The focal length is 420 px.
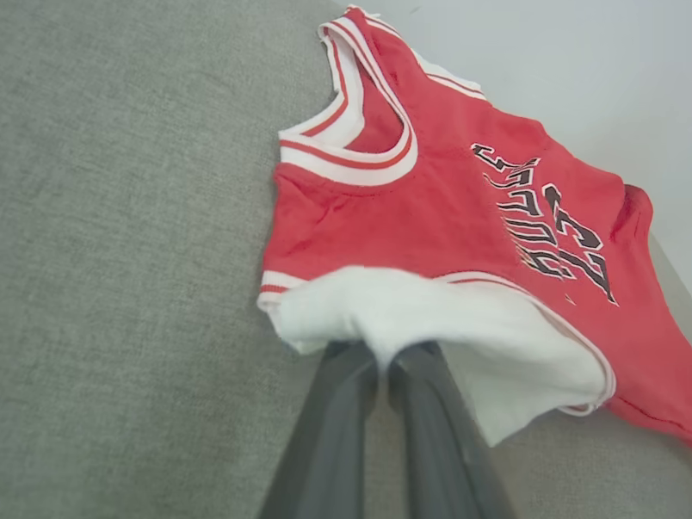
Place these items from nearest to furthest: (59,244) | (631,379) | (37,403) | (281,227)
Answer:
(37,403), (59,244), (281,227), (631,379)

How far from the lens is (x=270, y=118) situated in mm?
216

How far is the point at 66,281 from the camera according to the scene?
131 mm

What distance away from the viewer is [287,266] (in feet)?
0.56

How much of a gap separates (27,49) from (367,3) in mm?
500

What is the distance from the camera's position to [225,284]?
158mm

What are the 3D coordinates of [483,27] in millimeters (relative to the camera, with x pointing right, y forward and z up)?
(196, 594, 332)

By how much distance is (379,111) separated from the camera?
268 millimetres

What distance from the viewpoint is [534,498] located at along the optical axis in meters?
0.20

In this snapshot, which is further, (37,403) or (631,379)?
(631,379)

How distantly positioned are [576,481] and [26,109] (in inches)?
12.13

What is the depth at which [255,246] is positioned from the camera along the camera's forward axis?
0.17 meters

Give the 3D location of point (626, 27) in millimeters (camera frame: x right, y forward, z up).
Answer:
(417, 601, 346)

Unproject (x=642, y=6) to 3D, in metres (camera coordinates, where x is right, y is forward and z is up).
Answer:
(0.428, 0.579, 0.367)

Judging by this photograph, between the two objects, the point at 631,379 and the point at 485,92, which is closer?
the point at 631,379

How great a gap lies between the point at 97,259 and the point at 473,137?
0.28 m

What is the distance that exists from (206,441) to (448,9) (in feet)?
2.06

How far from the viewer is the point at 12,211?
5.19 inches

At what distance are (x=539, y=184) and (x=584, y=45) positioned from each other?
0.43 meters

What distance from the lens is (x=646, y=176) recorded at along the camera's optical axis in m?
0.81

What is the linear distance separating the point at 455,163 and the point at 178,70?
16.7cm

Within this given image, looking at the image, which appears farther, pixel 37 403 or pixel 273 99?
pixel 273 99

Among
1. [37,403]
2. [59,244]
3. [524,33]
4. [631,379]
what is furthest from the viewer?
[524,33]
